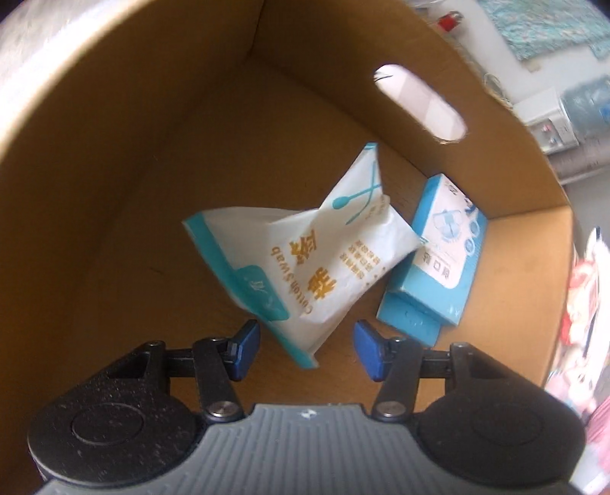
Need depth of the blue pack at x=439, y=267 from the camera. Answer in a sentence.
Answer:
The camera sees the blue pack at x=439, y=267 at a depth of 190 millimetres.
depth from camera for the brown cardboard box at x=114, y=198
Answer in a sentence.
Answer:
The distance between the lens and the brown cardboard box at x=114, y=198 is 131 millimetres.
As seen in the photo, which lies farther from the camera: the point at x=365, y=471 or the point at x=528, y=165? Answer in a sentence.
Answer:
Between the point at x=365, y=471 and the point at x=528, y=165, the greater distance from the camera belongs to the point at x=528, y=165.
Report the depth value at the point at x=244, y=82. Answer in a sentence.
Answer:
The depth of the point at x=244, y=82 is 170 millimetres.
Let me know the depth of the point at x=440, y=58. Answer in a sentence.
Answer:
The estimated depth of the point at x=440, y=58 from the camera is 113 millimetres.
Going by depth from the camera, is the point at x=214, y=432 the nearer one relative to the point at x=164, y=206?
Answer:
Yep.
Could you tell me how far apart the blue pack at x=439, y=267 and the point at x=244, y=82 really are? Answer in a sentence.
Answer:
The blue pack at x=439, y=267 and the point at x=244, y=82 sit about 193 millimetres from each other.
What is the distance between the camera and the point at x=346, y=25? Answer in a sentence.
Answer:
The depth of the point at x=346, y=25 is 119 millimetres.
